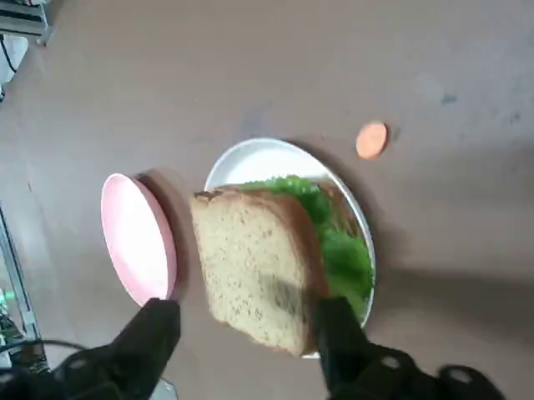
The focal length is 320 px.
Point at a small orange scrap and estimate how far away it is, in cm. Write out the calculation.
Pixel: (371, 139)
Opposite edges: (373, 122), (373, 158)
Size in the image = 158 - 122 = 36 px
Real size ~ 2.3 cm
Depth = focal length * real size / size in the image = 320 * 2.3 / 36 = 20.4 cm
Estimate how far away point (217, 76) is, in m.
0.299
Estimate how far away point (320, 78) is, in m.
0.226
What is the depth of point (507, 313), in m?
0.176
